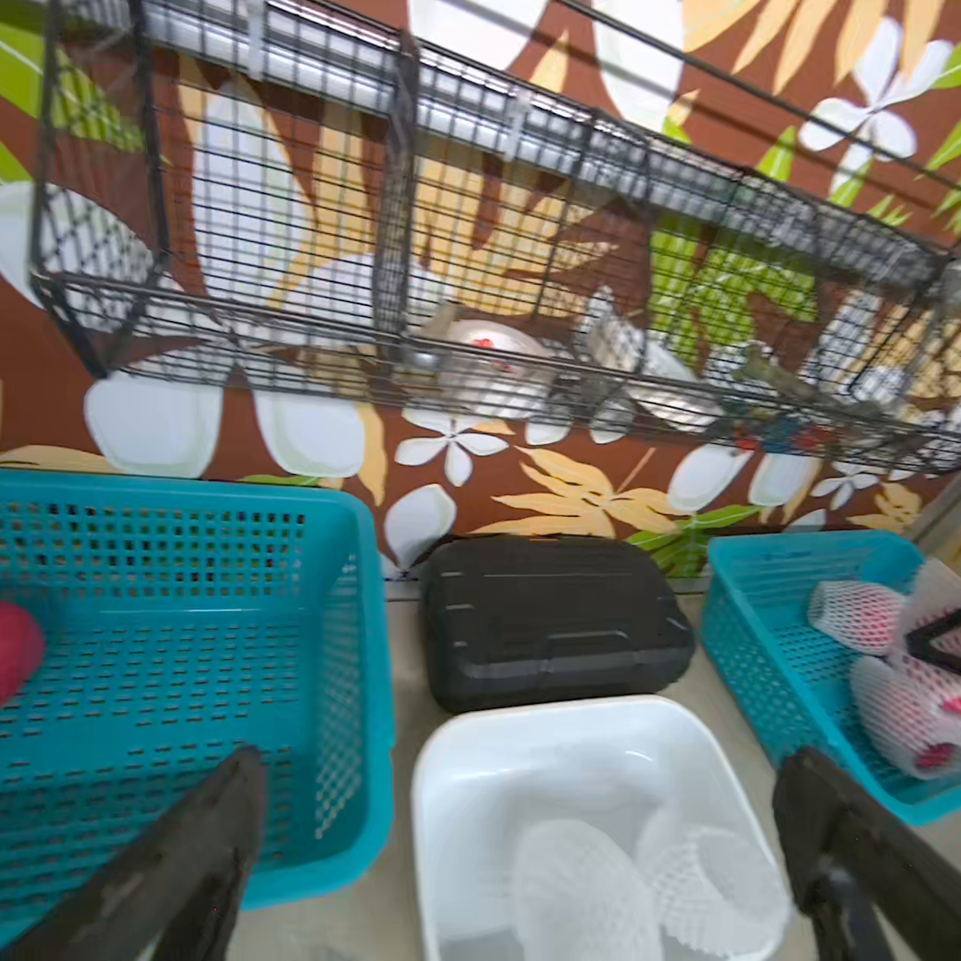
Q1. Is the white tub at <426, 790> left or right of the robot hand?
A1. Left

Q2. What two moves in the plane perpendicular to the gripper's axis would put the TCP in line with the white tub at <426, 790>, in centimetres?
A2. Left 6.4 centimetres; down 24.1 centimetres

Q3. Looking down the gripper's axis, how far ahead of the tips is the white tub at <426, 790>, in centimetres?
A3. Around 16.3 centimetres

